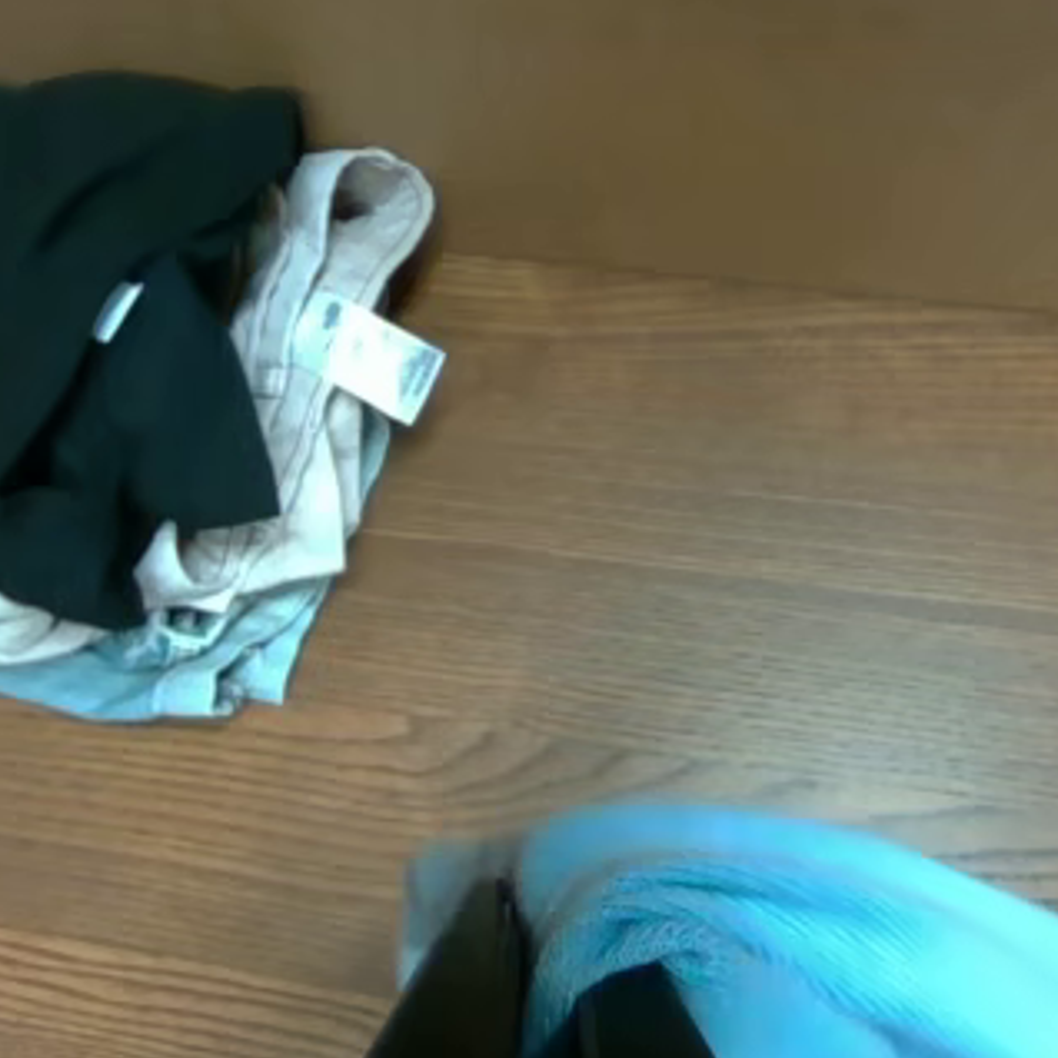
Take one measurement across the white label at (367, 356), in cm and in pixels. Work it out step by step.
Real span ≈ 6.3 cm
Edge pixels: (306, 321), (428, 391)
Apparent span = sqrt((428 - 306)^2 + (391 - 321)^2) = 141 px
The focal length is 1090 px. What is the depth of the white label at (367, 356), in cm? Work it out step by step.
Distance = focal length * real span / apparent span = 1090 * 6.3 / 141 = 48.7 cm
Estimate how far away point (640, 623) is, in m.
0.516
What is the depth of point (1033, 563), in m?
0.515
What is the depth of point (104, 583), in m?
0.393
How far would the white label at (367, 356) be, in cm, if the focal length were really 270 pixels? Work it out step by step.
Distance = focal length * real span / apparent span = 270 * 6.3 / 141 = 12.1 cm
